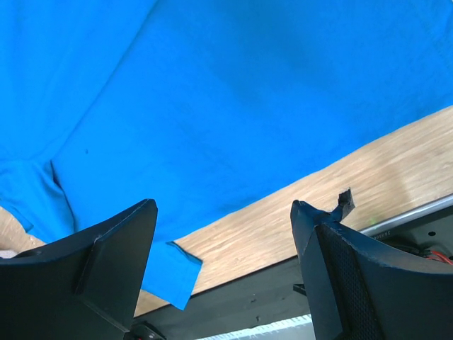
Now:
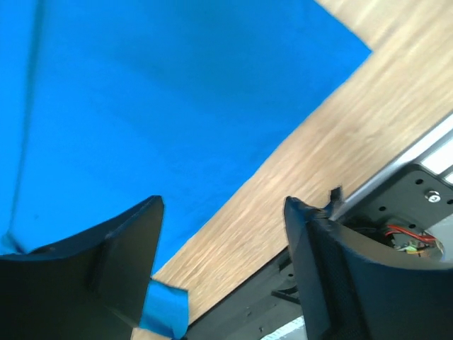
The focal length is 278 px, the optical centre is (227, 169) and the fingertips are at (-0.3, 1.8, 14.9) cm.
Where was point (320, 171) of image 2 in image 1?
[386, 183]
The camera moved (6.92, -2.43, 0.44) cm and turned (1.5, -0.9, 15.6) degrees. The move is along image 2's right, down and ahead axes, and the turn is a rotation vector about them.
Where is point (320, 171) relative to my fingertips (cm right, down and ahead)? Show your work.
Match in image 1: (386, 183)
Lens distortion: small
Without the rotation = (386, 183) rotated by (-1.5, 0.9, -15.6) degrees = (391, 146)
Parallax in x = 391 − 320 = 71 px
Pixels from centre = 391 − 227 = 164 px
Depth = (focal length × move right − pixels from centre × move ahead) / parallax = (278 × 6.92 − 164 × 0.44) / 71 = (1923.76 − 72.16) / 71 = 1851.6 / 71 = 26.1 cm
Right of the camera = (x − centre x) × depth / focal length = (320 − 227) × 26.1 / 278 = 8.7 cm
Down from the camera = (y − centre y) × depth / focal length = (171 − 169) × 26.1 / 278 = 0.2 cm
From the fingertips = (right, down, depth) − fingertips = (8.7, 0.2, 26.1) − (-0.3, 1.8, 14.9) = (9.0, -1.6, 11.2) cm
Between the fingers? no
